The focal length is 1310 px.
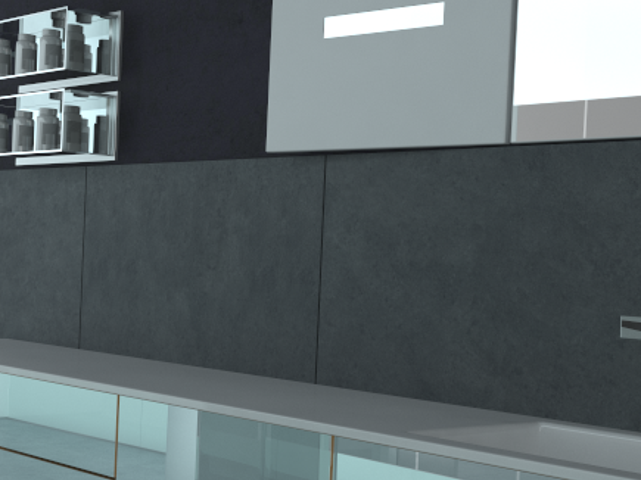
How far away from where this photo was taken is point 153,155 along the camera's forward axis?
5146mm

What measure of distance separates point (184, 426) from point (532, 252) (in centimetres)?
112

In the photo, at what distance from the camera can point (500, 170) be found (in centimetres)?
393

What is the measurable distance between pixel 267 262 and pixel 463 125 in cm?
97

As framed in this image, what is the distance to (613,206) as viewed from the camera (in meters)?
3.66

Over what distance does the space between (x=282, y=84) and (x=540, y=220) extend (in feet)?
3.56

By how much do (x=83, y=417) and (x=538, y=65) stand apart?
1.76 meters

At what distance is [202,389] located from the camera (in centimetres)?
405

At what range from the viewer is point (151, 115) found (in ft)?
17.0

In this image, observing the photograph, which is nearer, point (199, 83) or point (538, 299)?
point (538, 299)

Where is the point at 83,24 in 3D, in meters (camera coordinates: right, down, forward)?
(-0.95, -0.87, 5.21)

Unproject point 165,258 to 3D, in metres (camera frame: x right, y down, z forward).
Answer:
(-0.60, 0.07, 5.03)

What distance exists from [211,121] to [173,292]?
67cm

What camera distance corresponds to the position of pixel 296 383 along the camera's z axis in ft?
14.5

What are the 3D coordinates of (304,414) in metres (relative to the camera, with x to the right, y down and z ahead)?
(-0.05, 0.47, 3.54)

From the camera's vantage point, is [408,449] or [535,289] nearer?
[408,449]

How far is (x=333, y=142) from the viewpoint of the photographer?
4.30m

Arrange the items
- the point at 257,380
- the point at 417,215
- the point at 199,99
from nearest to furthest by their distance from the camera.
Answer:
the point at 417,215, the point at 257,380, the point at 199,99

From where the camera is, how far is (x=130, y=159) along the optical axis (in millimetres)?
5254

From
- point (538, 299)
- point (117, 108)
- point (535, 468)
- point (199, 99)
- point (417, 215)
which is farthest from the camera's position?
point (117, 108)

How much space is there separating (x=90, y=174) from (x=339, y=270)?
1.51 metres

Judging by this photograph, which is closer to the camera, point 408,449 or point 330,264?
point 408,449

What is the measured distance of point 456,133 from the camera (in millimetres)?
4007
